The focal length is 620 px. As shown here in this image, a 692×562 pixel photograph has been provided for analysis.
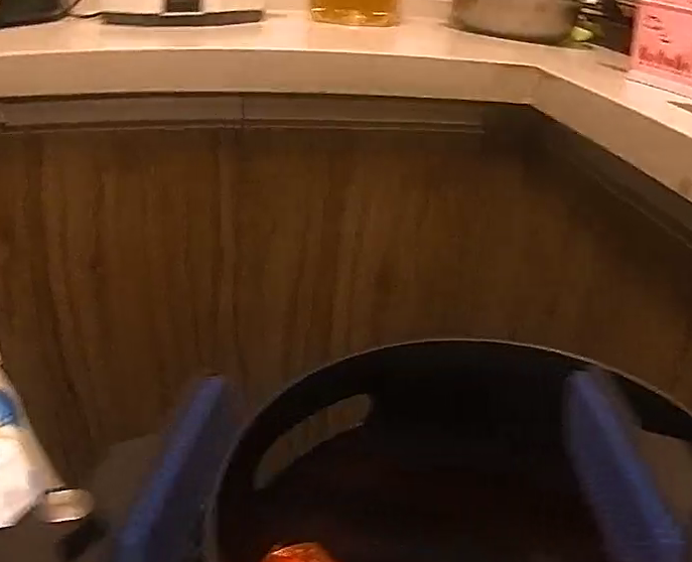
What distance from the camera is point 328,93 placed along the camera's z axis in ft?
2.199

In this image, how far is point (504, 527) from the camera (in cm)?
34.0

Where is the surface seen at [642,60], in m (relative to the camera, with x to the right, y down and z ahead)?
(0.374, -0.276, 0.690)

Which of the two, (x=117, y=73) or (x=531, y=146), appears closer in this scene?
(x=117, y=73)

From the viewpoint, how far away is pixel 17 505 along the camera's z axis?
288 millimetres

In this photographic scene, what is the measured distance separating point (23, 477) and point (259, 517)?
148 mm

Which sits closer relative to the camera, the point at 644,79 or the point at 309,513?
the point at 309,513

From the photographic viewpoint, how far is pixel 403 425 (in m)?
0.328

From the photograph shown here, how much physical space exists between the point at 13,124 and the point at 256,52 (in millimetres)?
301

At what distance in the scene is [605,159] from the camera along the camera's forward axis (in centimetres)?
59.3

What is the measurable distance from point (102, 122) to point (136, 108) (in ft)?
0.146

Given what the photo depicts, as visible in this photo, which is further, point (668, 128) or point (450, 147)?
point (450, 147)

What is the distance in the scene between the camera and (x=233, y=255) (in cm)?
76.3

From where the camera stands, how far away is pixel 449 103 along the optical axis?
713mm

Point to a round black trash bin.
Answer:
[298,427]

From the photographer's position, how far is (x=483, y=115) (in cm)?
72.8

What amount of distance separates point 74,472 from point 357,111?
0.702 metres

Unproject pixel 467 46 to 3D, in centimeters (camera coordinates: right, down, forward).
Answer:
(16.9, -32.8, 81.9)
